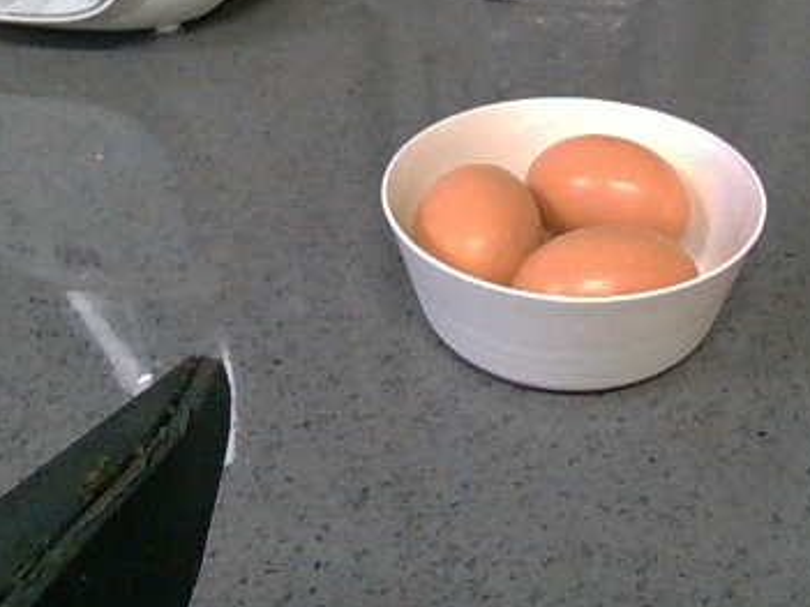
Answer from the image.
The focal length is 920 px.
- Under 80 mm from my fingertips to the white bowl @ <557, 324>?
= No
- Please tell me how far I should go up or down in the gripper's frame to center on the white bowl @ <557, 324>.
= Down: 84 mm
